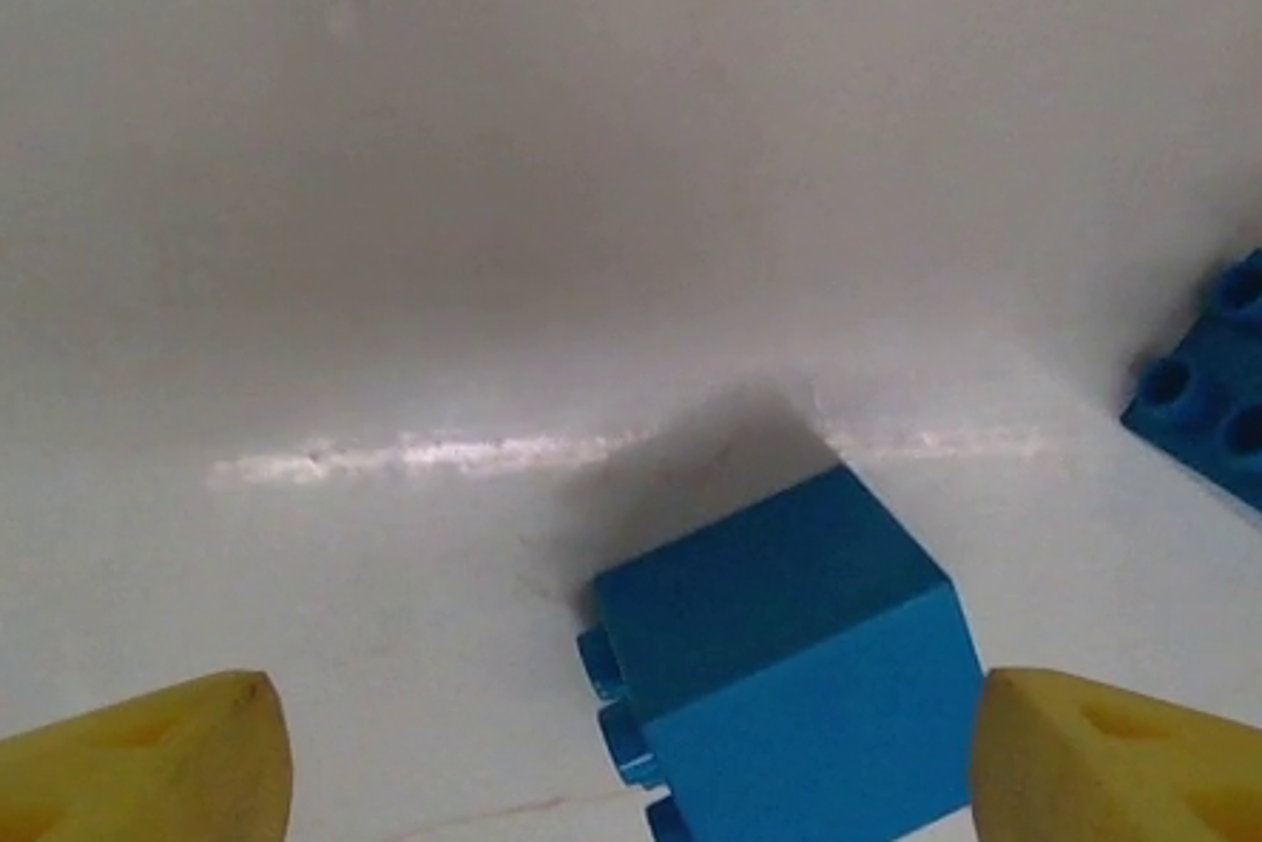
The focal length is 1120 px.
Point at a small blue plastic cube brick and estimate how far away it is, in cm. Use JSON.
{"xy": [794, 698], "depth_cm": 12.4}
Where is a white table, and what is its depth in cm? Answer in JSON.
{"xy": [413, 58], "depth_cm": 12.7}
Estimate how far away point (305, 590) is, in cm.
14.3
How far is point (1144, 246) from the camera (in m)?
0.15
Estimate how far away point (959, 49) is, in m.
0.14
